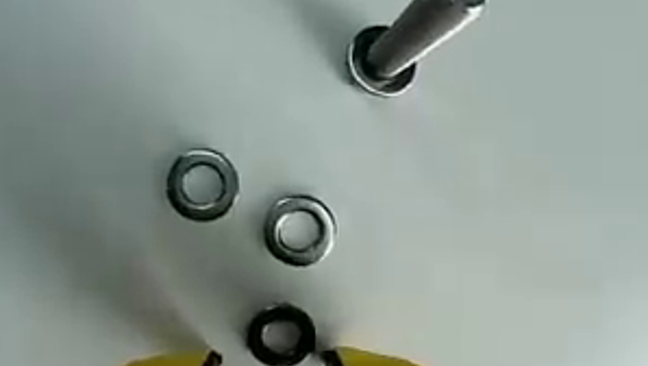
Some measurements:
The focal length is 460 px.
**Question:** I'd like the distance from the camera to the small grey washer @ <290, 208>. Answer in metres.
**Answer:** 0.123 m

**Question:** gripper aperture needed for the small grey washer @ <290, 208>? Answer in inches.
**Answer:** 0.8 in

